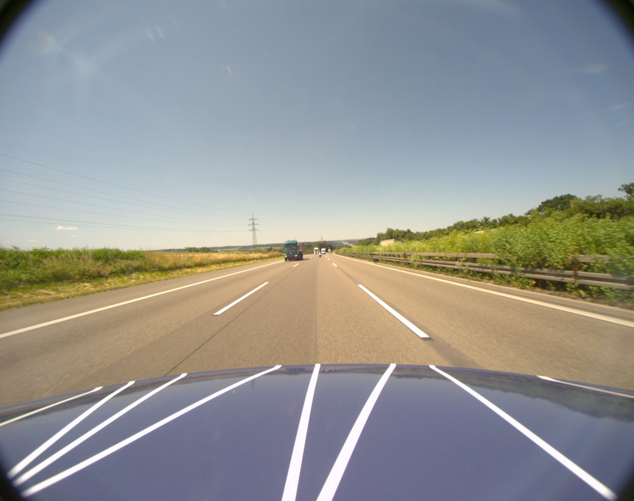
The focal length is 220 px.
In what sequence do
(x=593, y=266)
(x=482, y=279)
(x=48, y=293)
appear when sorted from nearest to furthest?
(x=593, y=266) → (x=482, y=279) → (x=48, y=293)

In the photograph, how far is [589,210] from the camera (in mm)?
26260

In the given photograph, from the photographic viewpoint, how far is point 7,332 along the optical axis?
5.41 meters

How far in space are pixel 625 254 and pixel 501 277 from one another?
3.42 metres

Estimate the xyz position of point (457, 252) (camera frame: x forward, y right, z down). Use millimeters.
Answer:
(10721, 6698, -45)

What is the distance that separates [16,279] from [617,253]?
2124 cm

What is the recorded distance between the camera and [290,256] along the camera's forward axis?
38.5m

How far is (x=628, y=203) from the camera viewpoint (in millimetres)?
23413

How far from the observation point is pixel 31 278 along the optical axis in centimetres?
1093

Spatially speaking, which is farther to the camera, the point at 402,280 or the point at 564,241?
the point at 402,280

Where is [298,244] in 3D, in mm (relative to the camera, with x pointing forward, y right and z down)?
(39102, -3408, -1479)

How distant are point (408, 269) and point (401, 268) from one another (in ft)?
3.86

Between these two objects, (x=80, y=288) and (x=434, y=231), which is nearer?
(x=80, y=288)

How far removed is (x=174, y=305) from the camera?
755cm

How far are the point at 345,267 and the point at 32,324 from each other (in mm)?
18243

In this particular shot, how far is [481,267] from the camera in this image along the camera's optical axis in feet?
29.8

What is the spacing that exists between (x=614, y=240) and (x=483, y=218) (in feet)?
168

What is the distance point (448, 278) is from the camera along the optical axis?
10.5m

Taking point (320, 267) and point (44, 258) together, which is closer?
point (44, 258)

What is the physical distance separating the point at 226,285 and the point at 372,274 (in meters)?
8.87

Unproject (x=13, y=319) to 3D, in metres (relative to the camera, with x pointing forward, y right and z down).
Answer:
(6.59, -9.01, 1.97)

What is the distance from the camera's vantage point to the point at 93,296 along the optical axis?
33.3ft

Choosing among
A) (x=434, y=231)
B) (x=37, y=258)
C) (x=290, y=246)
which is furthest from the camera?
(x=434, y=231)
